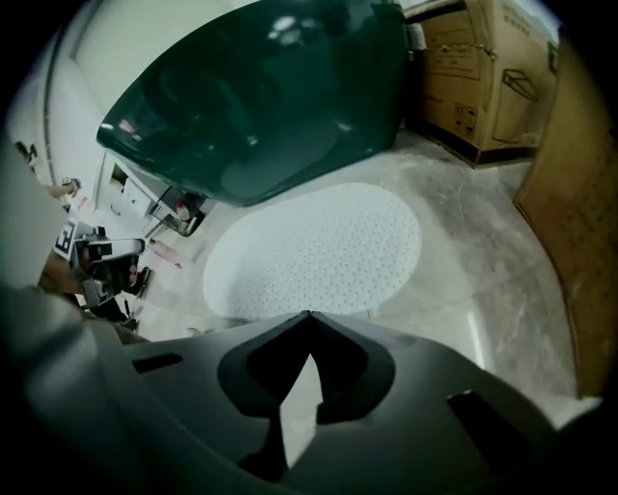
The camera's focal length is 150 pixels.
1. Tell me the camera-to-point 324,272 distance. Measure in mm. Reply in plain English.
Looks like 314 millimeters.
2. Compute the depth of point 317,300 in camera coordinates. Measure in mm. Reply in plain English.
It's 288 millimeters away.
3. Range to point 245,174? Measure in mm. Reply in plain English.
437 millimeters or so.
